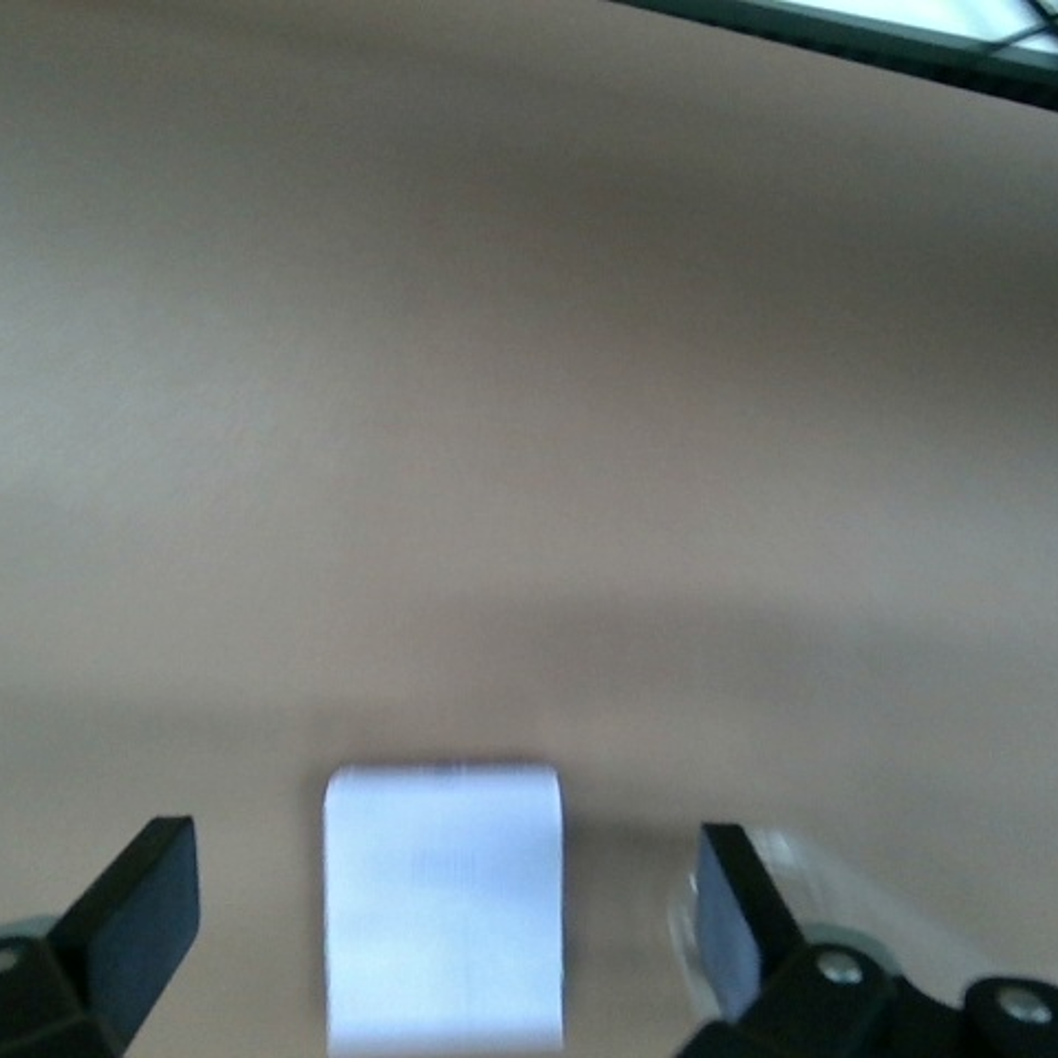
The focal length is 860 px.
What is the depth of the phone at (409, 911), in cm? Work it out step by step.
True size ~ 7.4 cm
Endpoints: (324, 913), (562, 909)
Size in the image = sqrt((562 - 324)**2 + (913 - 909)**2) = 238 px
Depth = focal length * true size / size in the image = 860 * 7.4 / 238 = 26.7 cm
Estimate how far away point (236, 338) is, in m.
0.272
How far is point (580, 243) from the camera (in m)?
0.282
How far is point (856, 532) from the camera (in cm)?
29.4
